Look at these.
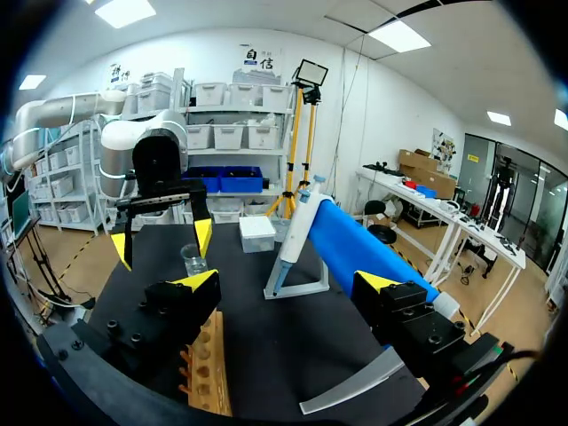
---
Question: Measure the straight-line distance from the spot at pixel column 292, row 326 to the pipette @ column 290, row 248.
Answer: 0.19 meters

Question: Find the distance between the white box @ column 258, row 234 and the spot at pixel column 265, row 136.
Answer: 1.31 meters

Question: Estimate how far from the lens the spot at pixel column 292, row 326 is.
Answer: 0.34 meters

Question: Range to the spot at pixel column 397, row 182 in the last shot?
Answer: 1.84 meters

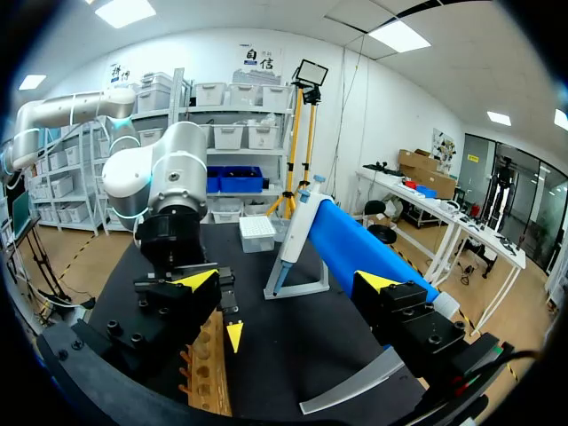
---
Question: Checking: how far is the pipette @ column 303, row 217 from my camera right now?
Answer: 0.28 meters

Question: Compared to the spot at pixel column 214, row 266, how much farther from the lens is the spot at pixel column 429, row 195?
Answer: 1.34 meters

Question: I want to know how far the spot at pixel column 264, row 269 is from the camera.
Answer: 0.51 meters

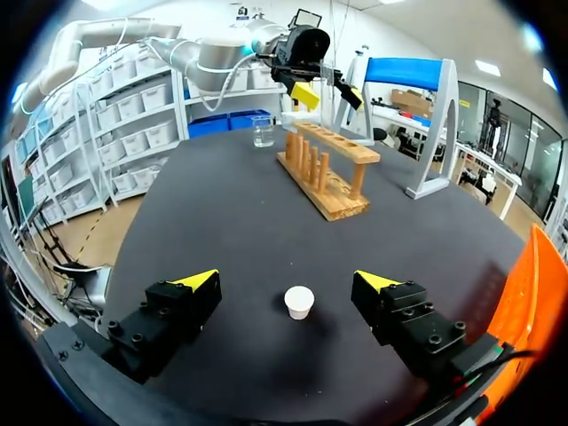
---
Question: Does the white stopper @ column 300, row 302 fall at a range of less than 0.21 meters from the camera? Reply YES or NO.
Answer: YES

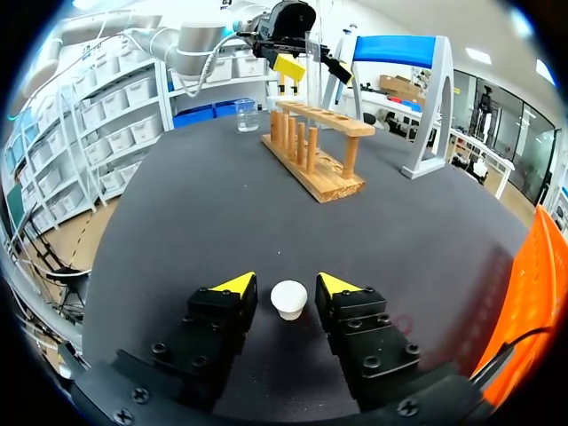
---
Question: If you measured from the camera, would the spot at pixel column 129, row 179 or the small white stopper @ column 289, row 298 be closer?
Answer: the small white stopper @ column 289, row 298

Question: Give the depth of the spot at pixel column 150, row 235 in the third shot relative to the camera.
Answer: 0.21 meters

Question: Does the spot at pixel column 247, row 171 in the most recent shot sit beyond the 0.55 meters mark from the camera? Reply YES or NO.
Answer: NO

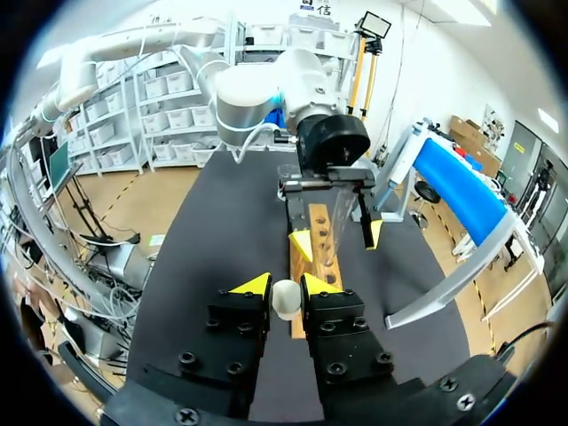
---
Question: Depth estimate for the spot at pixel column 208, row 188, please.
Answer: 0.54 meters

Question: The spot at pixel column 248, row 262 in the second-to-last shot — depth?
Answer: 0.15 meters

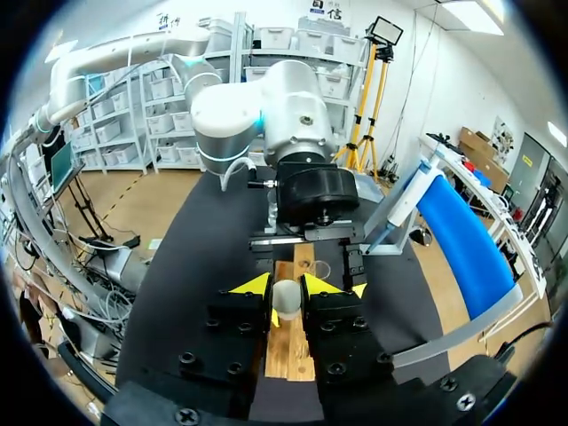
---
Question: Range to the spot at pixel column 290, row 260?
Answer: 0.41 meters

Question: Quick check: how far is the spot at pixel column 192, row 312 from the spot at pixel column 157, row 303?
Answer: 0.09 meters

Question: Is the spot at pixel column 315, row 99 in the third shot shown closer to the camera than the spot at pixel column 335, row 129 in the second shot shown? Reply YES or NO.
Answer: YES

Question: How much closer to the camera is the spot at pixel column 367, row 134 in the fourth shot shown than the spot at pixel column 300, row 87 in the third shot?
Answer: 0.03 meters

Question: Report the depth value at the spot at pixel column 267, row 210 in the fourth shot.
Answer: 0.20 meters

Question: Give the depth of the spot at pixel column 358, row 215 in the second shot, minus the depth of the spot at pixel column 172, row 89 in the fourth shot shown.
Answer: 1.57 meters

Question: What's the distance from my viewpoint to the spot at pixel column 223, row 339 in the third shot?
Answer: 0.12 meters

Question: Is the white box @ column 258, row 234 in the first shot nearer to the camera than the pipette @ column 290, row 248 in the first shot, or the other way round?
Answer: the pipette

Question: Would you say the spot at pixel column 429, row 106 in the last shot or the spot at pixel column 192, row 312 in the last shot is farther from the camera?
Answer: the spot at pixel column 429, row 106 in the last shot

